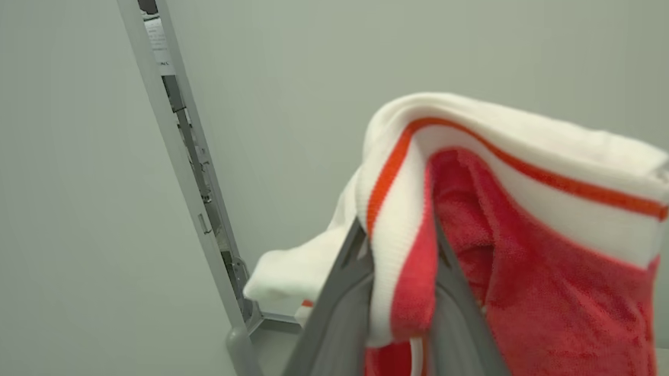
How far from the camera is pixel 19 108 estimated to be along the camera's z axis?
1.278 ft

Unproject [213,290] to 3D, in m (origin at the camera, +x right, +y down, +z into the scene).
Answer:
(-0.189, 0.163, 0.611)

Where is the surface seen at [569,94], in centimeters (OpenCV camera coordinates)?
(32.7, -13.2, 48.3)

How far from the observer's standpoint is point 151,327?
1.718ft

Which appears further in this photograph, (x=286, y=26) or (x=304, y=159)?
(x=304, y=159)

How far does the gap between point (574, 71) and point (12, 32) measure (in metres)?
0.64

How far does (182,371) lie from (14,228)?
305 mm

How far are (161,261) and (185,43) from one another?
1.382ft

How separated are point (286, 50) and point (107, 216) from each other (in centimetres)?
37.5

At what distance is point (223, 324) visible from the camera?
638 millimetres

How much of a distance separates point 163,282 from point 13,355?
17.1 centimetres

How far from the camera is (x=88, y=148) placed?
44.6cm

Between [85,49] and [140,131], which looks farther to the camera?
[140,131]

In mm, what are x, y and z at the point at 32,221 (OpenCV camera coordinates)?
(-307, 35, 407)

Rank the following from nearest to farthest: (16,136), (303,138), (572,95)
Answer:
(16,136)
(572,95)
(303,138)

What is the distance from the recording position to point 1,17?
370 millimetres

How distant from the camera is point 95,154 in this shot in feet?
1.49

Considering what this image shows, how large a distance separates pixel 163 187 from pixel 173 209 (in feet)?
0.11

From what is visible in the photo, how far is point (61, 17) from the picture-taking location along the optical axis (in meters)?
0.41

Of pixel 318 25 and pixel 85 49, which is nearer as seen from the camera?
pixel 85 49

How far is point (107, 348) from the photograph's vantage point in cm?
47.7

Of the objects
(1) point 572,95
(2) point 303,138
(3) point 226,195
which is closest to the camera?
(1) point 572,95

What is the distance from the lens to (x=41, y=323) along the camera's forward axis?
0.42 m
